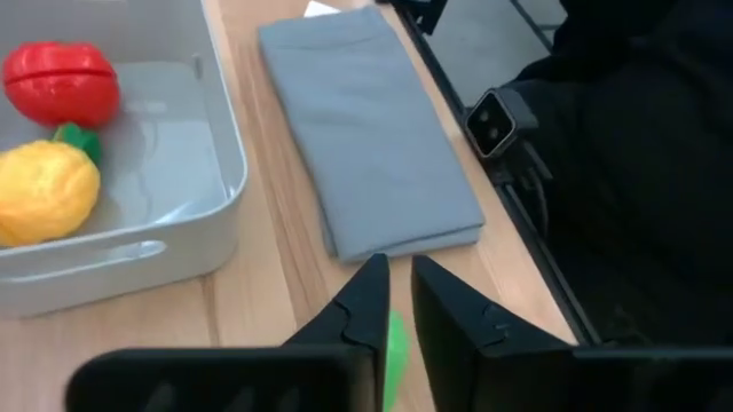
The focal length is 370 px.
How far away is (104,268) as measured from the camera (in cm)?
16.3

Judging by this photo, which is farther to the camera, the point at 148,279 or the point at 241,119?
the point at 241,119

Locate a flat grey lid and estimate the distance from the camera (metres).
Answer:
(367, 136), 0.289 metres

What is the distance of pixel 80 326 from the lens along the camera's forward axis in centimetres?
18.7

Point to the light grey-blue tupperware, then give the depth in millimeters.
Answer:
(138, 258), 164 millimeters

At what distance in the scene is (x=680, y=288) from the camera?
0.476m

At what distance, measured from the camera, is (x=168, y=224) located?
0.489 feet

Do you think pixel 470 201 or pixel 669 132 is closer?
pixel 470 201

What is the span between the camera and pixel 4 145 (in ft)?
0.731

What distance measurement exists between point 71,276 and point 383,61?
0.284 m

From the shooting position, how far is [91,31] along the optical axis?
24.9cm

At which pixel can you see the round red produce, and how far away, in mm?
[58,84], 207 mm

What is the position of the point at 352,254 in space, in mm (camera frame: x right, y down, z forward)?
(-11, 29, 238)

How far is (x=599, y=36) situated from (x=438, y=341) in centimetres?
72.0

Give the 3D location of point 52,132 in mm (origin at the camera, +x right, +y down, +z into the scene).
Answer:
(-203, -50, 234)

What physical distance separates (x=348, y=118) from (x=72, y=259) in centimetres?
20.1

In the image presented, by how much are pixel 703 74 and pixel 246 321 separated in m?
0.569

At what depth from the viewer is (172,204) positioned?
233 millimetres

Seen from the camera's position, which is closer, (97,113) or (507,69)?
(97,113)

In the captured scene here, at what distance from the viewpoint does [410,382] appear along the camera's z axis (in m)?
0.219
